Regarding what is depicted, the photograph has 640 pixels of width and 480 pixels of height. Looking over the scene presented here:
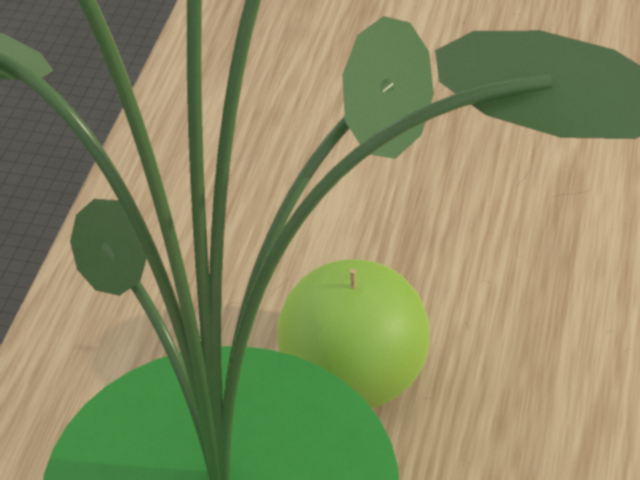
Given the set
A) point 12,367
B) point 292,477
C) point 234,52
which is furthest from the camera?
point 12,367

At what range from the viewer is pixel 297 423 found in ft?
1.642

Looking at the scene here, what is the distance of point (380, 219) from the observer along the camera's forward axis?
2.390ft

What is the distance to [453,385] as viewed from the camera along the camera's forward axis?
2.138ft

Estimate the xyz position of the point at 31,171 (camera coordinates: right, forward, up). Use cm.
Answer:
(-39.4, 192.5, 9.4)

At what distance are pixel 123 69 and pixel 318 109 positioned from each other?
0.442 m

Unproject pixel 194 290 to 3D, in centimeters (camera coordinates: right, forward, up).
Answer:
(-6.2, 69.6, -2.5)

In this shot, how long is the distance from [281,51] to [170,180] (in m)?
0.123

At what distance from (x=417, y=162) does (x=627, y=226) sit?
11.7cm

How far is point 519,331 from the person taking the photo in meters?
0.674

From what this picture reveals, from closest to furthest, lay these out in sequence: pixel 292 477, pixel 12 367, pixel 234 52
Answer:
pixel 234 52 → pixel 292 477 → pixel 12 367

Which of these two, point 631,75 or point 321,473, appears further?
point 321,473

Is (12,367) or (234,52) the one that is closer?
(234,52)

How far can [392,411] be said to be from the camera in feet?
2.105

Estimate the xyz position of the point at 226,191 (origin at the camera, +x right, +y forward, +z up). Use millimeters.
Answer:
(-26, 390, 13)

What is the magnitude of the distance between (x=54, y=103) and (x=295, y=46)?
462 mm

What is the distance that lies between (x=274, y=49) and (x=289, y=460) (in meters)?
0.389

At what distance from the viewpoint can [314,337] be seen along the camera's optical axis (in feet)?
1.982

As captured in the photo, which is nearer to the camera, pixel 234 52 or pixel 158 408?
pixel 234 52

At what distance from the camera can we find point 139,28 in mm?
2145

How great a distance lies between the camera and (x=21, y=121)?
199.8cm

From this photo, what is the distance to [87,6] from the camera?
336 millimetres

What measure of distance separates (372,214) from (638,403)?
0.172m
